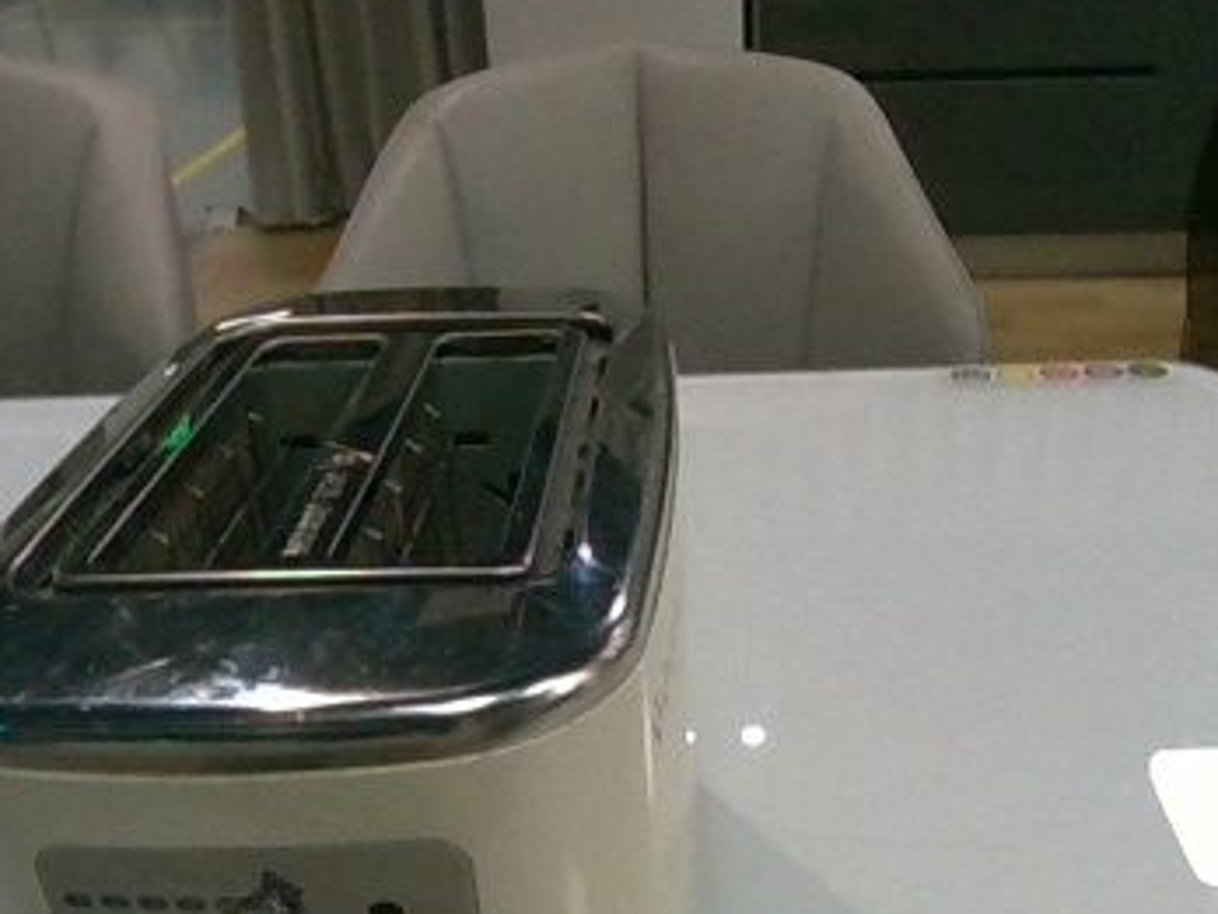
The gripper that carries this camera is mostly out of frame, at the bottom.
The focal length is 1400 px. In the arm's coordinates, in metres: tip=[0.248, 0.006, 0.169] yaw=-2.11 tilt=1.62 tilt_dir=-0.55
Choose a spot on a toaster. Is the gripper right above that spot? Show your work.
Toaster: at (327, 625)
Where the gripper would land: below the image
Gap right in the image: about -0.082 m
Gap up in the image: about 0.157 m
Image right, in the arm's axes = (cos(yaw), sin(yaw)) = (cos(-2.11), sin(-2.11)) = (-0.513, -0.858)
Image up, in the arm's axes = (-sin(yaw), cos(yaw)) = (0.858, -0.513)
Move = gap right * image right + gap up * image up = -0.082 * (-0.513, -0.858) + 0.157 * (0.858, -0.513) = (0.177, -0.010) m
Goal = tip + move = (0.248, 0.006) + (0.177, -0.010) = (0.425, -0.004) m
Distance to move = sqrt(0.177^2 + (-0.010)^2) = 0.177 m
Lined up (within 0.02 m)? 0.177 >= 0.02, so no
